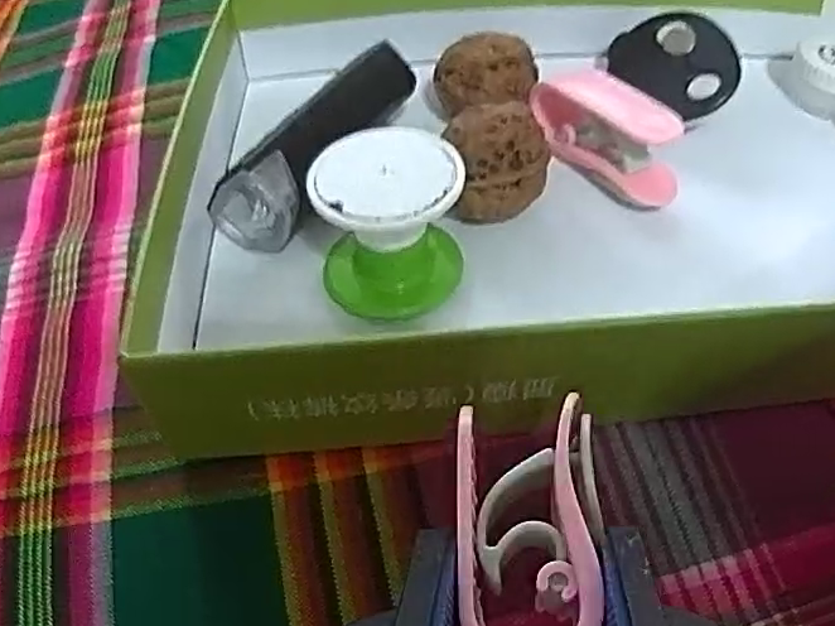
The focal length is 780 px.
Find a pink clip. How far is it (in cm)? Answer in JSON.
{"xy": [599, 124], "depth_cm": 19.8}
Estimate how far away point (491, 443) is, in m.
0.159
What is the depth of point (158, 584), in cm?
13.9
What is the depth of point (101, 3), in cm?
28.4
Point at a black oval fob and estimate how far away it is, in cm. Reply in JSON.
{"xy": [684, 62], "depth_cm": 21.9}
